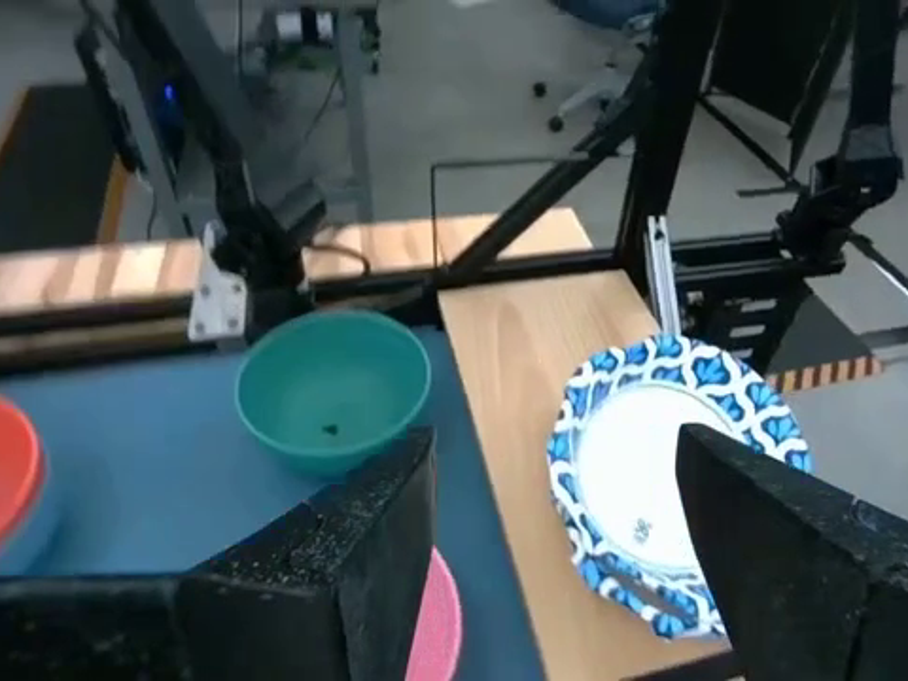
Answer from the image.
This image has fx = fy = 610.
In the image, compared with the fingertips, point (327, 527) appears lower.
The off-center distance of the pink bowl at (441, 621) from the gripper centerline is 4.8 cm to the left.
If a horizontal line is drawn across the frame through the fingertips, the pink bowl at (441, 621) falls below it.
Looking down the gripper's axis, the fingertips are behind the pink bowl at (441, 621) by 19.4 cm.
